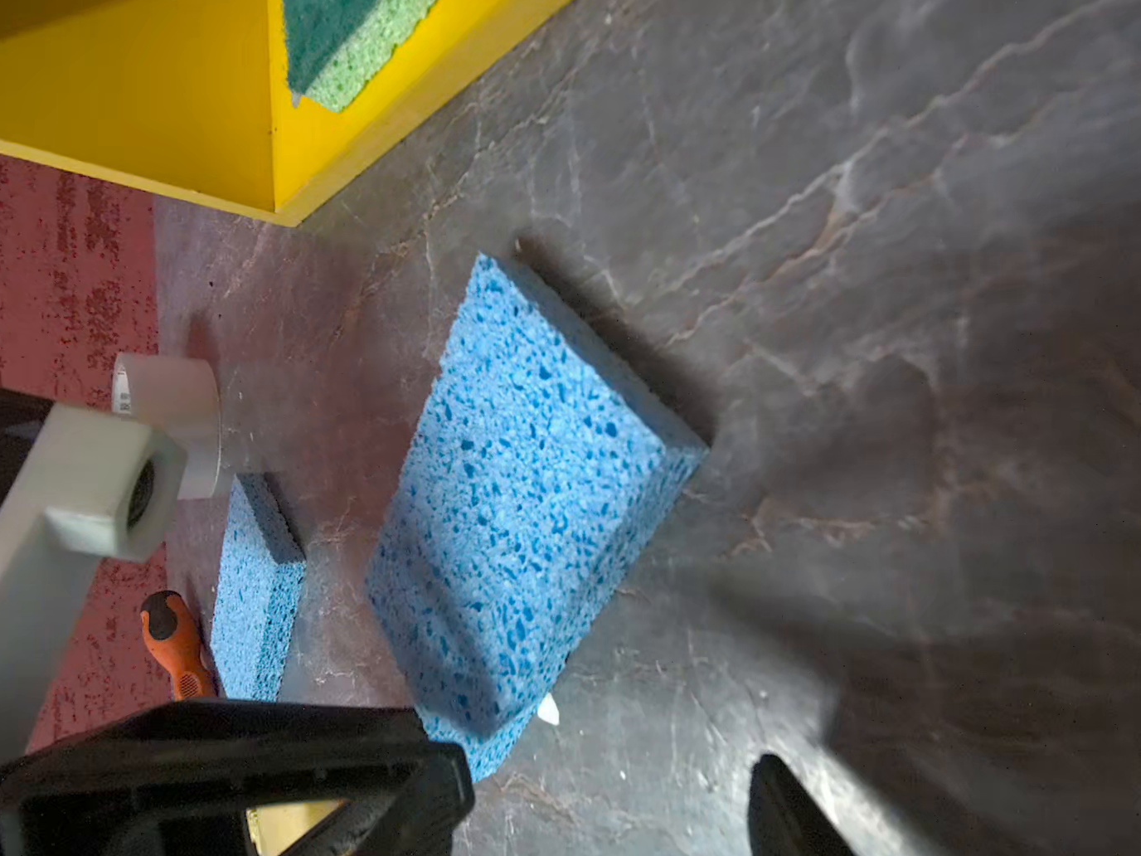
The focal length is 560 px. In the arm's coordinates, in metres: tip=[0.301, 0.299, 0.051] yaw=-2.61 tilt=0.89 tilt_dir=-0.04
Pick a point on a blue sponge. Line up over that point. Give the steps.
Blue sponge: at (549, 465)
Spot straight below the gripper: (706, 718)
Offset right in the image ~ -0.031 m
Offset up in the image ~ 0.050 m
Image right, in the arm's axes = (cos(yaw), sin(yaw)) = (cos(-2.61), sin(-2.61)) = (-0.862, -0.507)
Image up, in the arm's axes = (-sin(yaw), cos(yaw)) = (0.507, -0.862)
Move = offset right * image right + offset up * image up = -0.031 * (-0.862, -0.507) + 0.050 * (0.507, -0.862) = (0.052, -0.027) m
Goal = tip + move = (0.301, 0.299) + (0.052, -0.027) = (0.353, 0.272) m
Length of the move = sqrt(0.052**2 + (-0.027)**2) = 0.059 m
Lined up before moving (within 0.02 m)? 0.059 >= 0.02, so no
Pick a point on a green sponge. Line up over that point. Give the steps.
Green sponge: at (350, 26)
Spot straight below the gripper: (706, 718)
Offset right in the image ~ -0.098 m
Offset up in the image ~ 0.168 m
Image right, in the arm's axes = (cos(yaw), sin(yaw)) = (cos(-2.61), sin(-2.61)) = (-0.862, -0.507)
Image up, in the arm's axes = (-sin(yaw), cos(yaw)) = (0.507, -0.862)
Move = offset right * image right + offset up * image up = -0.098 * (-0.862, -0.507) + 0.168 * (0.507, -0.862) = (0.170, -0.095) m
Goal = tip + move = (0.301, 0.299) + (0.170, -0.095) = (0.471, 0.204) m
Length of the move = sqrt(0.170**2 + (-0.095)**2) = 0.195 m
Lined up before moving (within 0.02 m)? 0.195 >= 0.02, so no
